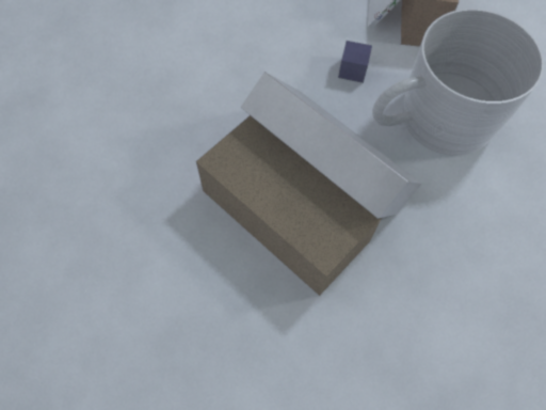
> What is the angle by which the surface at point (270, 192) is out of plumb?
90 deg
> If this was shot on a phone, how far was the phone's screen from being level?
25 deg
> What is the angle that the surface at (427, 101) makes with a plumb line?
2 deg
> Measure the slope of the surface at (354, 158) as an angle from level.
34 deg
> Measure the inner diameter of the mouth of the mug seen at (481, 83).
95 millimetres
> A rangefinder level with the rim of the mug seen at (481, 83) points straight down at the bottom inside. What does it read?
79 millimetres
